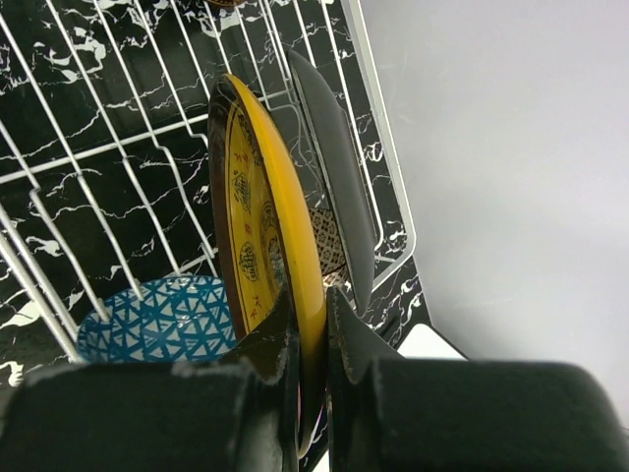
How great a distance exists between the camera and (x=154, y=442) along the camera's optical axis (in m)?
0.030

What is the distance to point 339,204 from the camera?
0.223m

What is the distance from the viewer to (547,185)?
43.1cm

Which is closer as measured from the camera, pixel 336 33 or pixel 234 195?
pixel 234 195

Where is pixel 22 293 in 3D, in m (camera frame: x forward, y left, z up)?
(0.263, 0.205, -0.037)

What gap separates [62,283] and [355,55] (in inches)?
16.72

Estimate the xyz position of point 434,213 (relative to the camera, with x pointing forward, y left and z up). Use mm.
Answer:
(556, -168, 38)

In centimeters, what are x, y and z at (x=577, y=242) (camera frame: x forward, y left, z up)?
(44.0, -29.9, -0.3)

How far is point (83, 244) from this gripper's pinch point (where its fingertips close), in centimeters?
22.5

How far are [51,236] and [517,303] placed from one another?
21.59 inches

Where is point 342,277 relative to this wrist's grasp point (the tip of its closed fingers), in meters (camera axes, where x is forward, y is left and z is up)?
(0.100, -0.017, -0.005)

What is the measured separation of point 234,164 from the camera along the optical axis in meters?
0.204

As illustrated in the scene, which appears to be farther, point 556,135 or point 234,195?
point 556,135

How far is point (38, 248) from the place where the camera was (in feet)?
0.879

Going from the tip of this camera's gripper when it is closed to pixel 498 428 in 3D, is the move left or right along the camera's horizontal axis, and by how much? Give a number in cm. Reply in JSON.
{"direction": "right", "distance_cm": 1.6}

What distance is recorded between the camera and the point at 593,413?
0.100 ft

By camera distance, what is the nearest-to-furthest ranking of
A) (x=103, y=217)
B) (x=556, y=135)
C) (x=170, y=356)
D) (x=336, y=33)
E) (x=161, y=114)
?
1. (x=170, y=356)
2. (x=103, y=217)
3. (x=161, y=114)
4. (x=556, y=135)
5. (x=336, y=33)

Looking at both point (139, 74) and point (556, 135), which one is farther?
point (556, 135)

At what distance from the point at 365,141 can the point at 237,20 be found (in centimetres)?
22.2

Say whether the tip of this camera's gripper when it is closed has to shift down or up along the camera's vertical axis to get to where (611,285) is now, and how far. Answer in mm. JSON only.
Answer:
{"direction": "down", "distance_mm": 33}

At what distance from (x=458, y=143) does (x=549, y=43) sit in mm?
140

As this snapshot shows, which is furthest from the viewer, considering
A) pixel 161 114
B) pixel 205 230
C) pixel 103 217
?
pixel 205 230

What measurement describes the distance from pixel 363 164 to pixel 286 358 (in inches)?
18.32

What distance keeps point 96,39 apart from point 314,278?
29.5 centimetres

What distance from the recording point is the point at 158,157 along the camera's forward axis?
1.069 feet

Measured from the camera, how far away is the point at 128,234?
0.311 metres

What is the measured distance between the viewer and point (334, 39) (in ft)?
1.551
